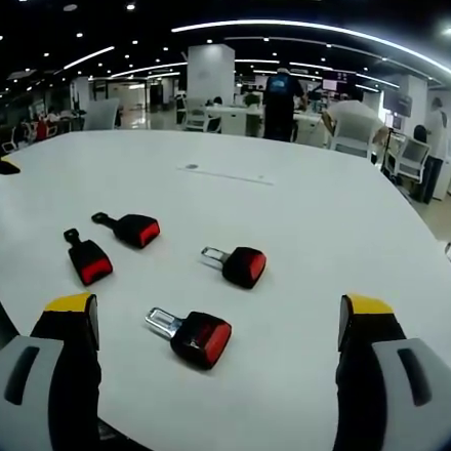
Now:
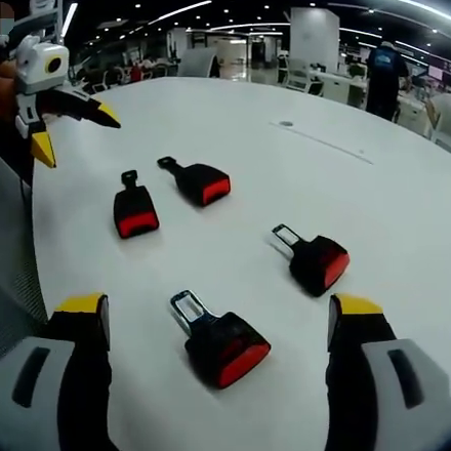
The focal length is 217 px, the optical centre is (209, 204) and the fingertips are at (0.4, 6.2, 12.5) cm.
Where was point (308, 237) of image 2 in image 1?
[229, 250]
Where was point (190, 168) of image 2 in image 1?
[123, 219]
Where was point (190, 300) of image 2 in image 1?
[160, 313]
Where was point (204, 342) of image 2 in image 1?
[184, 335]
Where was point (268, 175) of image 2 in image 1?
[186, 214]
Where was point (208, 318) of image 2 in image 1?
[178, 321]
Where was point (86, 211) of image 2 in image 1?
[43, 269]
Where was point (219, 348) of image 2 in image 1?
[196, 336]
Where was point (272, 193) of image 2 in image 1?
[192, 226]
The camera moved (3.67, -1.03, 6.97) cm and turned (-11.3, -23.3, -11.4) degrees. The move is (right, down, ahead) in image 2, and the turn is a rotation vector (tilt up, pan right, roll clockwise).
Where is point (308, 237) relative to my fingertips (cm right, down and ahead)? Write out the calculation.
In image 1: (229, 250)
Lens distortion: small
Corrected for the turn = (229, 250) rotated by (11.3, 23.3, 11.4) degrees = (318, 222)
Shift in y = 222 - 237 = -15 px
Pixels from centre = 222 - 204 = 18 px
Depth = (focal length × move down - pixels from centre × move ahead) / shift = (217 × (-1.03) - 18 × 6.97) / (-15) = (-223.51 - 125.46) / (-15) = -348.97 / (-15) = 23.3 cm
Right of the camera ≈ 11.5 cm
Down from the camera ≈ 3.8 cm
Offset = (right, down, depth) - fingertips = (11.5, 3.8, 23.3) - (0.4, 6.2, 12.5) = (11.1, -2.4, 10.8) cm
Between the fingers? no
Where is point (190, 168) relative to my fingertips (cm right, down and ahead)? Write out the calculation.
In image 1: (123, 219)
Lens distortion: too large to triangulate
Depth by eye ≈ 32.1 cm
Right of the camera = (x - centre x) × depth / focal length = (190 - 209) × 32.1 / 217 = -2.8 cm
Down from the camera = (y - centre y) × depth / focal length = (168 - 204) × 32.1 / 217 = -5.3 cm
Offset = (right, down, depth) - fingertips = (-2.8, -5.3, 32.1) - (0.4, 6.2, 12.5) = (-3.2, -11.5, 19.6) cm
Between the fingers? no
